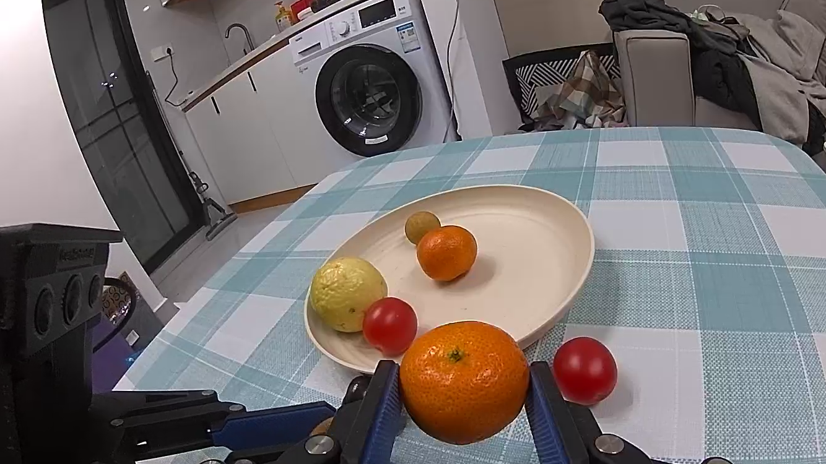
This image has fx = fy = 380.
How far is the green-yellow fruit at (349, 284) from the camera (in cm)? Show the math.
Actual size ~ 4.5 cm
Opposite edges: (323, 320), (367, 261)
Apparent size = sqrt((367 - 323)**2 + (320 - 261)**2) = 74 px
Depth = focal length * actual size / apparent size = 380 * 4.5 / 74 = 23.1 cm
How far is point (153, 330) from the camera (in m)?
1.16
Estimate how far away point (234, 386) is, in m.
0.23
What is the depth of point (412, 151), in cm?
54.9
